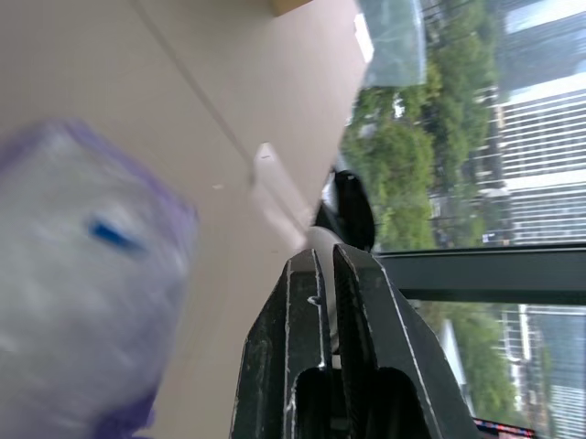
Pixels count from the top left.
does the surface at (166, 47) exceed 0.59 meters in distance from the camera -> no
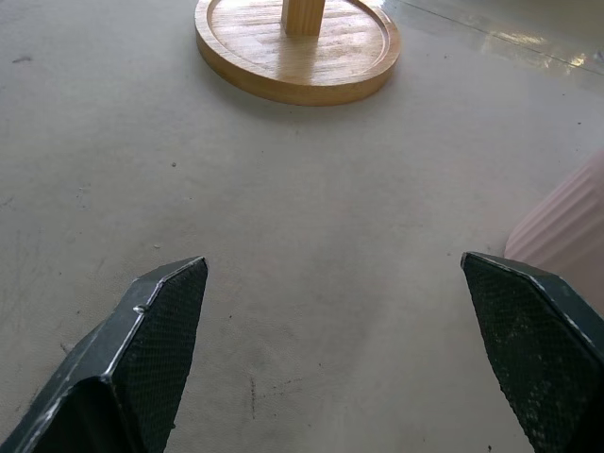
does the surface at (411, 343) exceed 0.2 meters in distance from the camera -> no
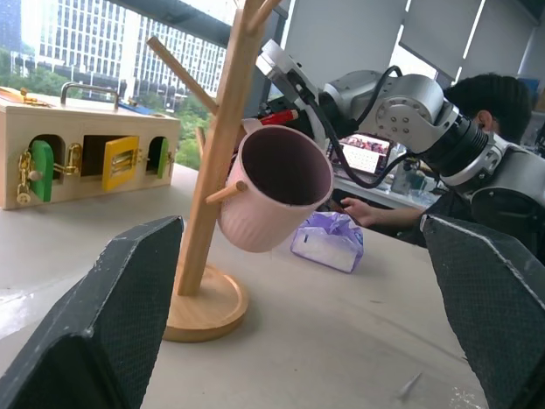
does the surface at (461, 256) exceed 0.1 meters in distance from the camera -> no
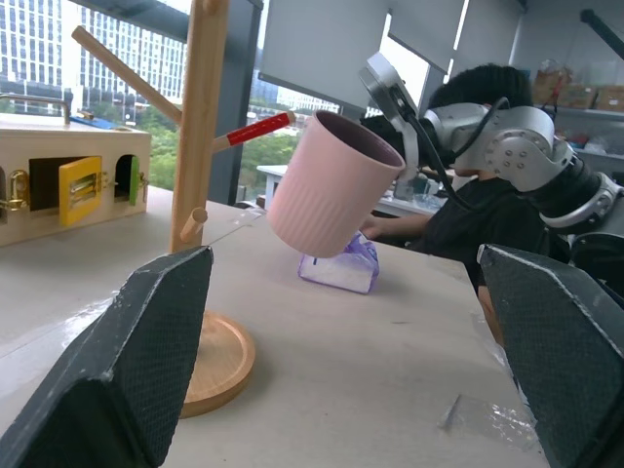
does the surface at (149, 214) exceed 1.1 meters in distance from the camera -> no
